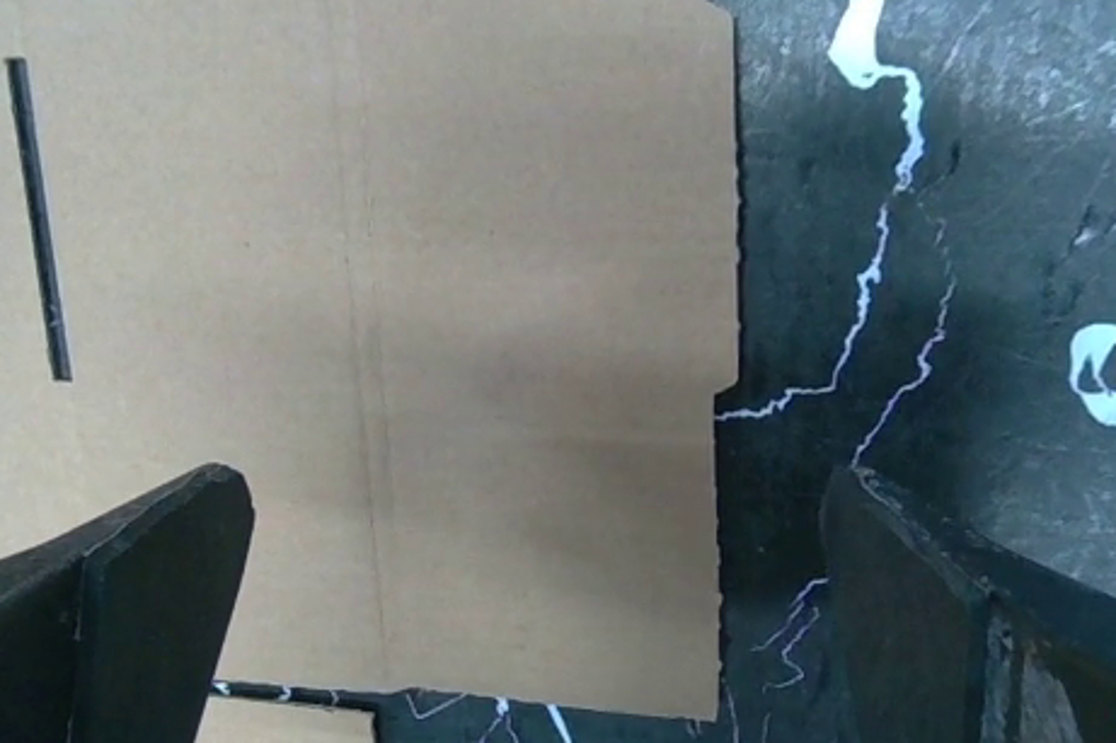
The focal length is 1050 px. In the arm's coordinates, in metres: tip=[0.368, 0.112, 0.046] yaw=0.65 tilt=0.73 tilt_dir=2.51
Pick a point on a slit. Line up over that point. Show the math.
Slit: pixel (13, 64)
Going straight down, the gripper lands at: (580, 438)
Error right in the image ≈ -0.104 m
Error up in the image ≈ 0.065 m
Image right, in the arm's axes = (cos(yaw), sin(yaw)) = (cos(0.65), sin(0.65)) = (0.796, 0.605)
Image up, in the arm's axes = (-sin(yaw), cos(yaw)) = (-0.605, 0.796)
Move = error right × image right + error up × image up = -0.104 × (0.796, 0.605) + 0.065 × (-0.605, 0.796) = (-0.122, -0.011) m
New position = tip + move = (0.368, 0.112) + (-0.122, -0.011) = (0.246, 0.101) m
Length of the move = √((-0.122)² + (-0.011)²) = 0.122 m
Lined up before moving (within 0.02 m)? 0.122 ≥ 0.02, so no
